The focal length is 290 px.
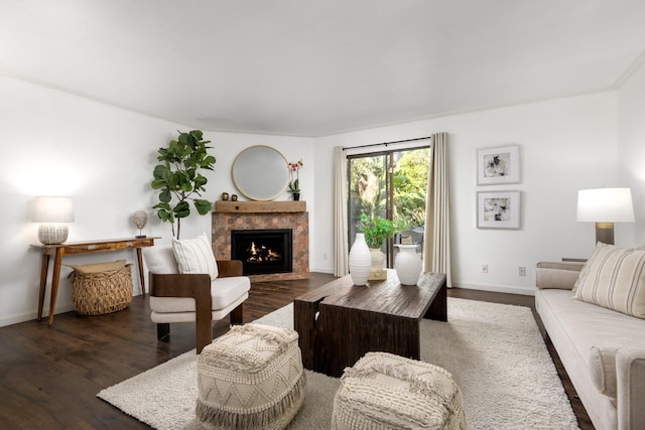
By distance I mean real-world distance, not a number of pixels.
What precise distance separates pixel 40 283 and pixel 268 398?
3.12 m

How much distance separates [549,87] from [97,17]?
4249 mm

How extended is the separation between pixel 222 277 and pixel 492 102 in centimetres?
379

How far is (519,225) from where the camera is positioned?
3.74m

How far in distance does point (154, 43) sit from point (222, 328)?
2.47 m

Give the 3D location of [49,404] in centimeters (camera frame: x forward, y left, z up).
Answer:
(162, 150, -104)

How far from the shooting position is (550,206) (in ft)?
11.8

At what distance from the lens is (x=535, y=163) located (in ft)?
12.0

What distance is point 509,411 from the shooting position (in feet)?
4.94

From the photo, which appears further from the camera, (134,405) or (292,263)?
(292,263)

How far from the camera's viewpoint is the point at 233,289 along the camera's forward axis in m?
2.40

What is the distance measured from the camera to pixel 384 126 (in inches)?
185

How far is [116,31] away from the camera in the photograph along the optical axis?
221 centimetres

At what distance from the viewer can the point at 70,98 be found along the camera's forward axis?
3.34m

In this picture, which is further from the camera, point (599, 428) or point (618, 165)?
point (618, 165)

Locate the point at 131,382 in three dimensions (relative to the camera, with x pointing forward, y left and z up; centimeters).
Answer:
(180, 116, -102)

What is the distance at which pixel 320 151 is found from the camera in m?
5.25

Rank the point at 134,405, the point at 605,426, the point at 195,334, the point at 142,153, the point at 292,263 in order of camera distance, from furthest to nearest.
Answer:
the point at 292,263 → the point at 142,153 → the point at 195,334 → the point at 134,405 → the point at 605,426

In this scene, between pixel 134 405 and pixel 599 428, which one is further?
pixel 134 405

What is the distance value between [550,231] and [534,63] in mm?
1991

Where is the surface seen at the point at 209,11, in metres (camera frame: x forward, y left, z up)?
(2.00, 0.77, 1.38)

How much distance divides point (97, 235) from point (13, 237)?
718mm

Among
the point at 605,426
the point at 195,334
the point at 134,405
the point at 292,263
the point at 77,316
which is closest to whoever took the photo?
the point at 605,426
